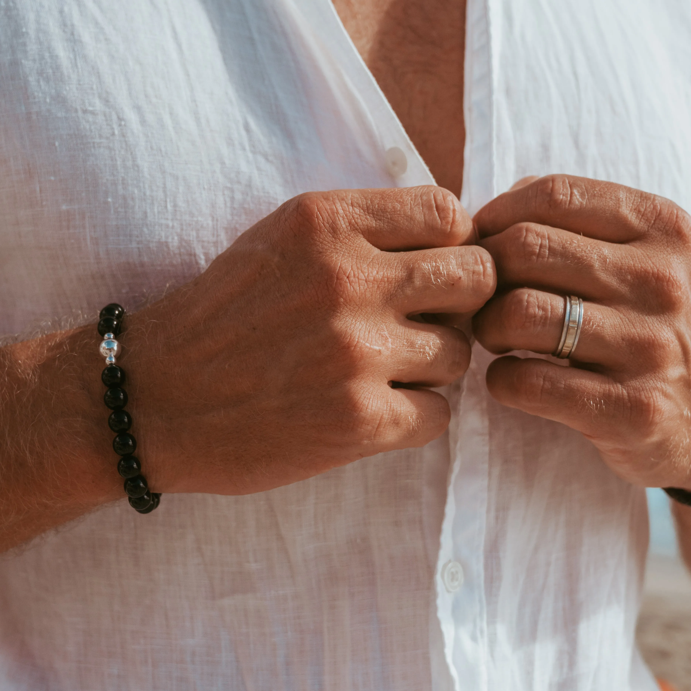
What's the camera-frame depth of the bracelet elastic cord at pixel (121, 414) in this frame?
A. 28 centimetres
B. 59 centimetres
A

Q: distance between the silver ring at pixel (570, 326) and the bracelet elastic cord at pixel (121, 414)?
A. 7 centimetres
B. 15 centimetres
B

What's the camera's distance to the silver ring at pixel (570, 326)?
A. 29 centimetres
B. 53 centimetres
A

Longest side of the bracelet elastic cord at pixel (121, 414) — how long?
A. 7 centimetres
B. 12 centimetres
A

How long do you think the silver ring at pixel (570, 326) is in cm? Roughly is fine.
2 centimetres

